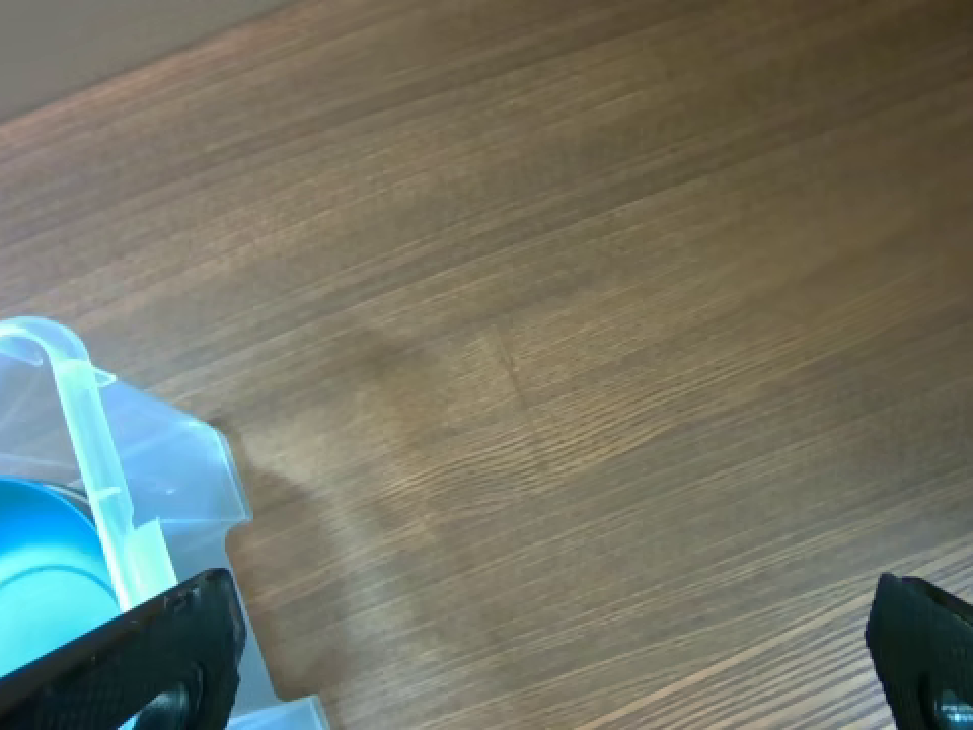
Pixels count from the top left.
- sideways move to the container at (39, 422): left by 257 mm
- tool tip to the blue bowl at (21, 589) along axis: 185 mm
- lateral move to align with the blue bowl: left by 287 mm
- tool tip to the container at (39, 422) along axis: 198 mm
